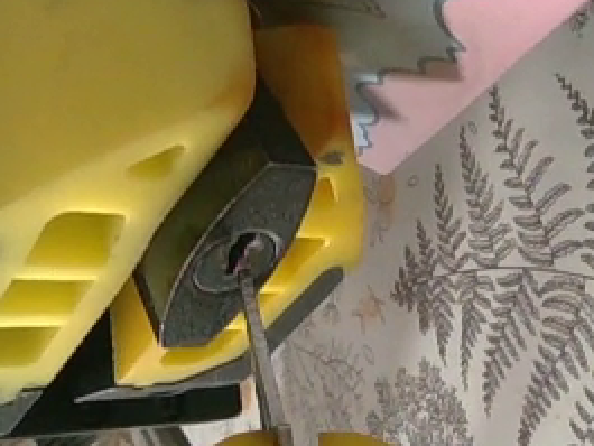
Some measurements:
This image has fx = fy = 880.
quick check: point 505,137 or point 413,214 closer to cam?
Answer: point 505,137
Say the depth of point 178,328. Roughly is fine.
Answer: ~11 cm
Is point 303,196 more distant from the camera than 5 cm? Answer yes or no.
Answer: yes
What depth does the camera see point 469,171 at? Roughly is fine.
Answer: ~26 cm
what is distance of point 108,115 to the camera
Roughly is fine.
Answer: ~9 cm
